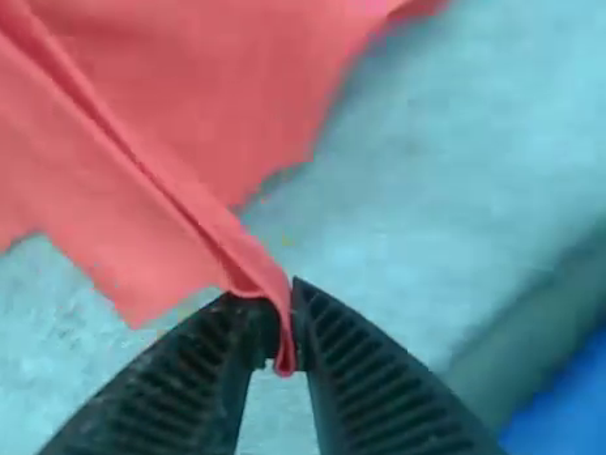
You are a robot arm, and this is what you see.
The distance from the camera to the spot at pixel (110, 313) is 22.8 centimetres.
The picture puts the spot at pixel (26, 381) at a depth of 23.9 centimetres.
distance from the spot at pixel (320, 93) to the spot at pixel (31, 273) is roughly 12.6 centimetres
The distance from the camera to the spot at pixel (554, 186) is 21.3 centimetres.
The camera depth at the spot at pixel (30, 433) is 24.8 centimetres.
The spot at pixel (533, 352) appears at a camera distance of 22.4 centimetres.
